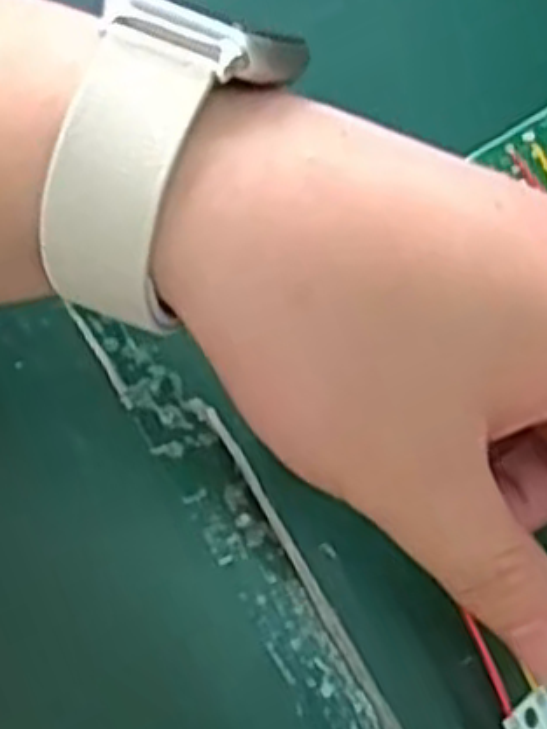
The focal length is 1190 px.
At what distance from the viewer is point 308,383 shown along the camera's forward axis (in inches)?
8.47

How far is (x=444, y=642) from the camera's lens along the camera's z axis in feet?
0.971

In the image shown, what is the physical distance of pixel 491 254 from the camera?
0.700 feet

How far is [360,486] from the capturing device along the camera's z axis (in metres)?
0.227

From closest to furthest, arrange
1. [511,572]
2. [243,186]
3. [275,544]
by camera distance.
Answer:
[243,186], [511,572], [275,544]

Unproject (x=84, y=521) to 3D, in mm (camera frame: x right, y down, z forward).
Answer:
(-50, 42, 318)

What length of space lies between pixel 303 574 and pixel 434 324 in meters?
0.111

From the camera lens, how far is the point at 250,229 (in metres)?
0.204

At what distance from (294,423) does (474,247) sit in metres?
0.046

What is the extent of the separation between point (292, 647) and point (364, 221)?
13.2 centimetres

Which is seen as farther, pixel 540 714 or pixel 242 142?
pixel 540 714

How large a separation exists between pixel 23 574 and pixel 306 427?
128mm

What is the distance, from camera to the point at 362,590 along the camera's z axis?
0.984 feet

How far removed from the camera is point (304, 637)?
0.298 m

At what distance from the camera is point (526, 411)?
225 millimetres

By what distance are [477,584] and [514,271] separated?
0.065 metres

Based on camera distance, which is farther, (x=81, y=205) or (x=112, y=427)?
(x=112, y=427)

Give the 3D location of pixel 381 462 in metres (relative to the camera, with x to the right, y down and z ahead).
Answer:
(0.020, 0.018, 0.223)

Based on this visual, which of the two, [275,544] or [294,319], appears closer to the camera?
[294,319]

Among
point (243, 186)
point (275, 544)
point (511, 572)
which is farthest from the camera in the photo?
point (275, 544)

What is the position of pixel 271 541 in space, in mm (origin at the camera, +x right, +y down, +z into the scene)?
(0, 45, 305)

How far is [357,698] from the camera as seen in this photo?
0.292 metres

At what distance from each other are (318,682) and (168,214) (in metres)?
0.140
